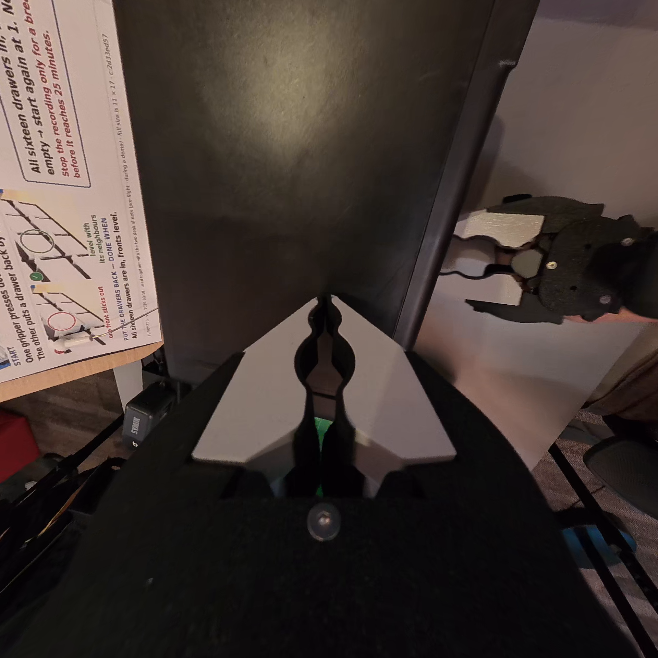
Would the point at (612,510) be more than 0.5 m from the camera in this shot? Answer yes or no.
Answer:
yes
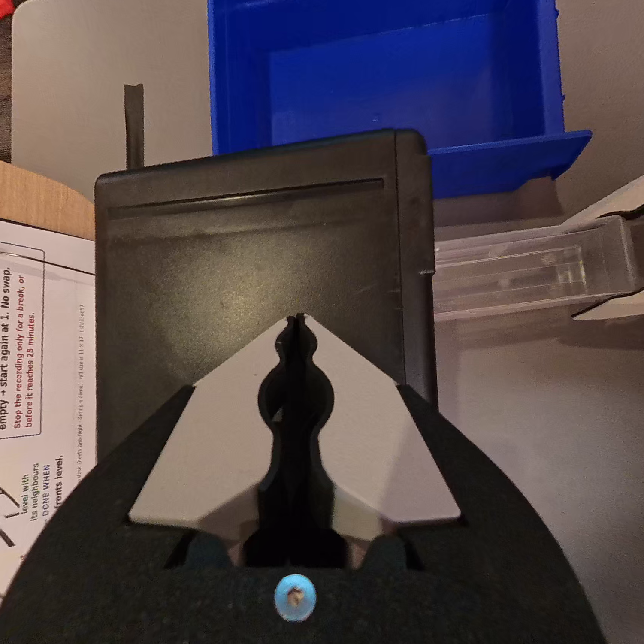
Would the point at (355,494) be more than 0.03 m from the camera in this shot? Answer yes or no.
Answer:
yes
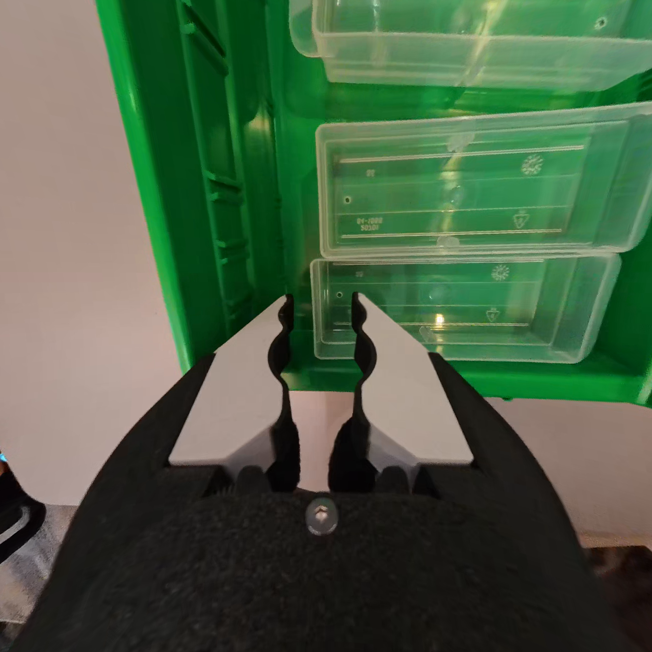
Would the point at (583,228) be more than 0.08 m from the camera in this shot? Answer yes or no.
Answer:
yes
